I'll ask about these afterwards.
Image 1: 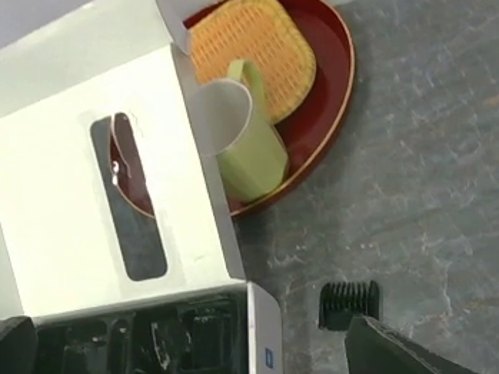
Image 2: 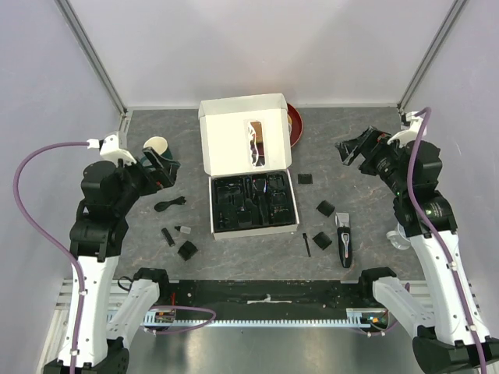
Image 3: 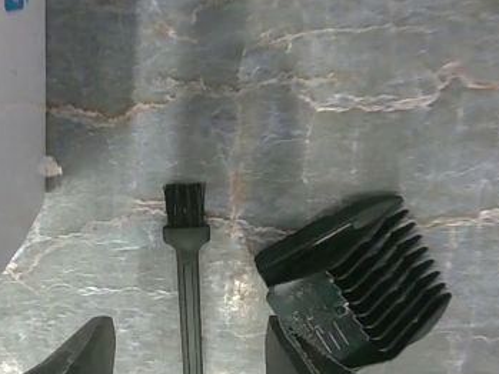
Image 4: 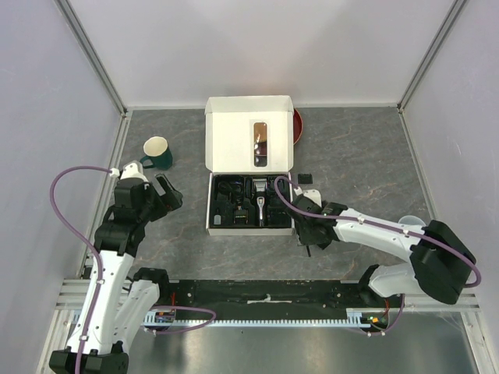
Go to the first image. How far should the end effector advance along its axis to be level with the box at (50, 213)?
Looks like 30 centimeters.

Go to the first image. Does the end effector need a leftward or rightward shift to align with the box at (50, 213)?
Left.

